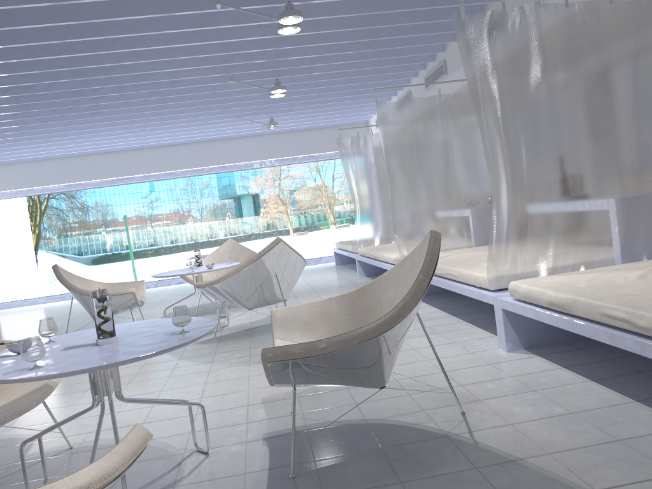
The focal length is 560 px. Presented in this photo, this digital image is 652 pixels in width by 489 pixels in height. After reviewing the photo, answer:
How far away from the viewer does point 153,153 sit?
32.3 ft

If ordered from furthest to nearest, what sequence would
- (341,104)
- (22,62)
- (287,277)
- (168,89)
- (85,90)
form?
(341,104), (168,89), (85,90), (22,62), (287,277)

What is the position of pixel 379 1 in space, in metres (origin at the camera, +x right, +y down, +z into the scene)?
(0.43, -1.97, 4.59)

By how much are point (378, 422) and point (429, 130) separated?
3.60 metres

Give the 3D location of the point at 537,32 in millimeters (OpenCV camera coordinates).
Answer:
(1151, -1151, 3070)

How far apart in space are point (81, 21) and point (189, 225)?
7.89 meters

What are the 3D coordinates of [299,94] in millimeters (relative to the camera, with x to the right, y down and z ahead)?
(-342, -1943, 7317)

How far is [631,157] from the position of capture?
10.6 feet

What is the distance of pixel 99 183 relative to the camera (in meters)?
9.89

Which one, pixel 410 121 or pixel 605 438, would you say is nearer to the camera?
pixel 605 438

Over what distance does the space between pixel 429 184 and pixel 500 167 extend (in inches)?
86.8

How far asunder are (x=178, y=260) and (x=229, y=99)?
209 inches

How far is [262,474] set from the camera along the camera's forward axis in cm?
199

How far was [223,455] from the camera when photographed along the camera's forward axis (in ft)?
7.20

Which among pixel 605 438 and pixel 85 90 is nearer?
pixel 605 438

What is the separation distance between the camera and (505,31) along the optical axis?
10.2ft

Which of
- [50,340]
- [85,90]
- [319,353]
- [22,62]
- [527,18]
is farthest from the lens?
[85,90]

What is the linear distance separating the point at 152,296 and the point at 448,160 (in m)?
5.27

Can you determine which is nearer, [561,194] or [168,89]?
[561,194]

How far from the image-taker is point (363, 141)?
7463mm

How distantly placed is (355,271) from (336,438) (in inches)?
240

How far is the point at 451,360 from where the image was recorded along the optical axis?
3069 millimetres

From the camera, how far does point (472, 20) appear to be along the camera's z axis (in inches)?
120
